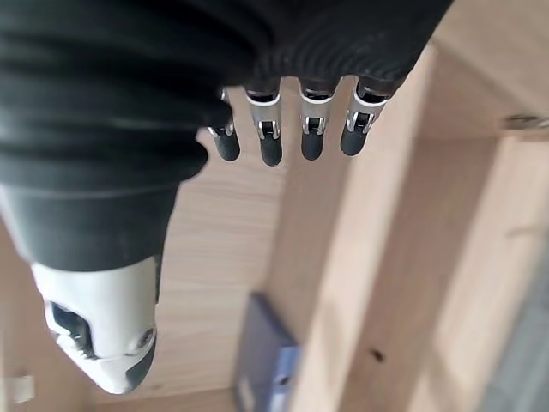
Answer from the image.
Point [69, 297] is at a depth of 6.2 cm.
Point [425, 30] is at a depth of 6.7 cm.
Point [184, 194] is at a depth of 55.6 cm.
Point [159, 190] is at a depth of 5.9 cm.
